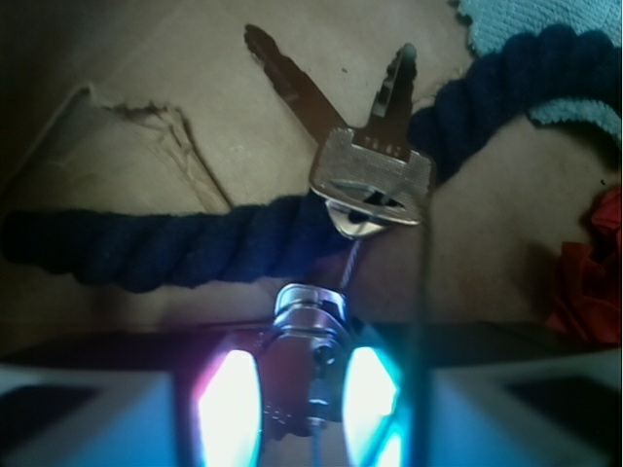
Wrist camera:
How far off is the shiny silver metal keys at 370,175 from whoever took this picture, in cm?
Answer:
about 6.4 cm
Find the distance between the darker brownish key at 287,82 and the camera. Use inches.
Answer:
about 3.0 in
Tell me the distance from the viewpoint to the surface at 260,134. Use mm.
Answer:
about 81 mm
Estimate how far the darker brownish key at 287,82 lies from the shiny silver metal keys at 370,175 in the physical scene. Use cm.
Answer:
about 3.2 cm
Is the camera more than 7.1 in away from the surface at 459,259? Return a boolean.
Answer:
false
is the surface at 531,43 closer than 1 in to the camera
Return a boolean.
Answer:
false
